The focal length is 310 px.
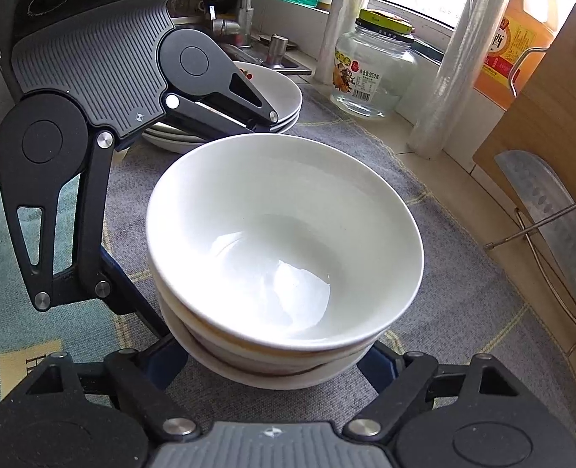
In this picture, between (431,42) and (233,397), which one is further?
(431,42)

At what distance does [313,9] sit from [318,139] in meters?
0.43

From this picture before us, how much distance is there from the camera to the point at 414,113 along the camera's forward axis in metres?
0.43

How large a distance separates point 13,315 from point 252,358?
0.18 m

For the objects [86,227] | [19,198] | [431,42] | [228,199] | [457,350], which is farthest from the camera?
[431,42]

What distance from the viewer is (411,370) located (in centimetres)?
8.0

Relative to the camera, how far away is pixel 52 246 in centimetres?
9.8

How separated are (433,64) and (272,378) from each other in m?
0.46

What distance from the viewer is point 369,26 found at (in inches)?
13.20

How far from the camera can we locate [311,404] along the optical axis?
0.507ft

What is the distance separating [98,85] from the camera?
0.356 ft

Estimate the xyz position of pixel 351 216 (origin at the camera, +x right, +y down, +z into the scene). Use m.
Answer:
(0.029, -0.008, 0.143)

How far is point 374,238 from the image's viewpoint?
0.437 ft

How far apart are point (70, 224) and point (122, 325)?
4.02 inches

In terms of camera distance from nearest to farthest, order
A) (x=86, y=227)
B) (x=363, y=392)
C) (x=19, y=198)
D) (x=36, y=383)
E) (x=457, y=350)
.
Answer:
1. (x=36, y=383)
2. (x=19, y=198)
3. (x=86, y=227)
4. (x=363, y=392)
5. (x=457, y=350)

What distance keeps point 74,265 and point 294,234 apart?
10.2 cm

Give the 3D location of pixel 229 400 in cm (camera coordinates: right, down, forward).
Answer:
(-3.0, 8.8, 14.8)

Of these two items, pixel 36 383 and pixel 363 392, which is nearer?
pixel 36 383

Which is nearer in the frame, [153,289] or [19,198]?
[19,198]

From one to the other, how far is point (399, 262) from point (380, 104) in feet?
1.15

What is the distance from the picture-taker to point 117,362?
0.253 ft

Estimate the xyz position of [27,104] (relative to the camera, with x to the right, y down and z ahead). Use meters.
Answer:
(-0.102, -0.055, 0.085)

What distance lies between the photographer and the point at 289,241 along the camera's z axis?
152 mm
